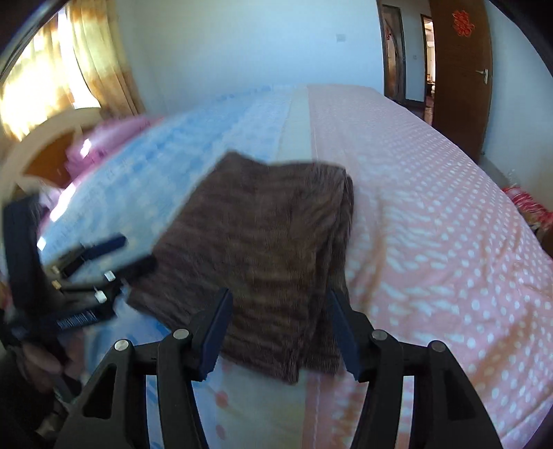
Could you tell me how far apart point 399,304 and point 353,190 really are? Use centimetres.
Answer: 16.4 centimetres
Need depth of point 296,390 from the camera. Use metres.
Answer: 0.125 metres
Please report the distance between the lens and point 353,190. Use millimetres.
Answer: 264 millimetres
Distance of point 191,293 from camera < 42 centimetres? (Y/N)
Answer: Y
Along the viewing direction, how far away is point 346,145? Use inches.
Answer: 14.4 inches
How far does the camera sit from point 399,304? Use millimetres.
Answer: 152 millimetres
